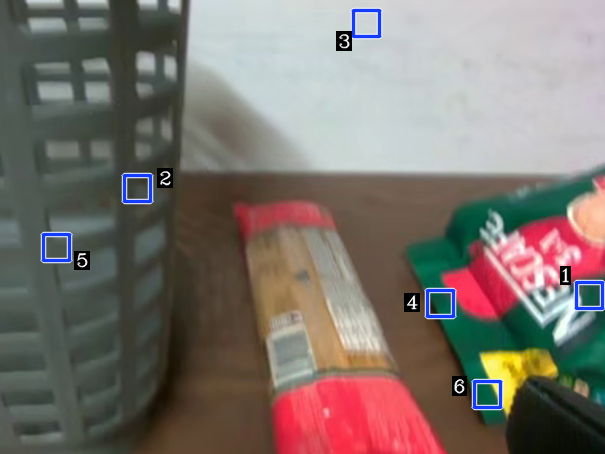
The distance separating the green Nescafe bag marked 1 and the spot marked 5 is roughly 0.307 meters.
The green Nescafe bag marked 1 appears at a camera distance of 0.334 meters.
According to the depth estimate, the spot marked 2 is 0.170 meters from the camera.
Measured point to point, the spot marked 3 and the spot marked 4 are 0.320 meters apart.
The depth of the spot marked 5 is 0.159 meters.
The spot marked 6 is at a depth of 0.328 meters.
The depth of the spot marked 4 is 0.407 meters.
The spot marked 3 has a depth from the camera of 0.568 meters.
